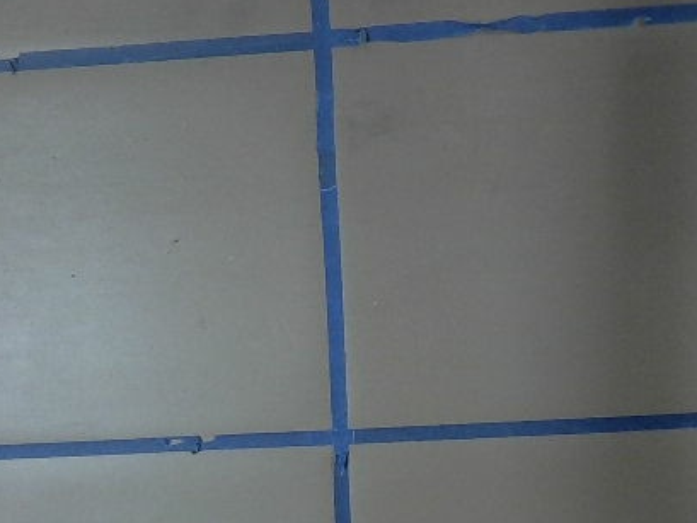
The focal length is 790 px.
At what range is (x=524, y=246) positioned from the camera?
0.480 meters

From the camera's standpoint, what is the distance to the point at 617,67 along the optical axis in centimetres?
46.6

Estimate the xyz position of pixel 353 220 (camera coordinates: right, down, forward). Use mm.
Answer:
(3, -24, 475)

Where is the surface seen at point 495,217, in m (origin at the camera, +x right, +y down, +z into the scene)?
(0.086, -0.026, 0.477)

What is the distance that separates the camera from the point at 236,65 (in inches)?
18.07

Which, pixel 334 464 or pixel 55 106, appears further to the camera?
pixel 334 464

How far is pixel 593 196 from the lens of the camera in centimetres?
47.7

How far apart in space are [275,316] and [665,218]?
9.32 inches

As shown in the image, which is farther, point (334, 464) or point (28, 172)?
point (334, 464)

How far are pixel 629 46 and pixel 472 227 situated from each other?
0.131m

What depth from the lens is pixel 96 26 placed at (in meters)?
0.453

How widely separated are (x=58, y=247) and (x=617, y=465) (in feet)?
1.220

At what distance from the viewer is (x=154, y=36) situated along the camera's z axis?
0.455 meters

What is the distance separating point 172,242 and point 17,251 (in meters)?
0.095

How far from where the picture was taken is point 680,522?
510mm

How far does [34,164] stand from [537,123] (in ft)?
0.967

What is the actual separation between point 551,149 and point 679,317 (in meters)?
0.129

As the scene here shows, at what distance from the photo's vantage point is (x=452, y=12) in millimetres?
458

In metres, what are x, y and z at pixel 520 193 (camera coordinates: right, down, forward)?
(0.100, -0.039, 0.475)

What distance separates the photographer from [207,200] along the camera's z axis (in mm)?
470
